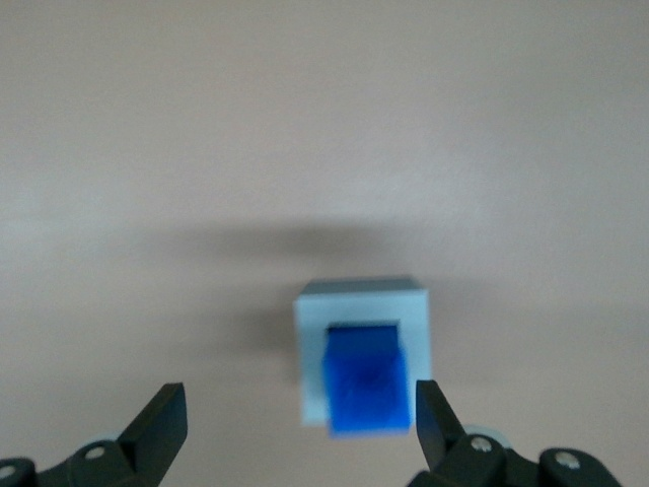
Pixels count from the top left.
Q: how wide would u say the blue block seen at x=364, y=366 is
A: Just about 0.047 metres.
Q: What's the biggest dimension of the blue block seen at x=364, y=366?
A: Best guess, 0.070 metres.
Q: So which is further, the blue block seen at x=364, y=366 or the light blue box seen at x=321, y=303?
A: The light blue box is more distant.
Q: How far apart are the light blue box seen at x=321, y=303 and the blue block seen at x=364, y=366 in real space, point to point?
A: My estimate is 0.066 metres.
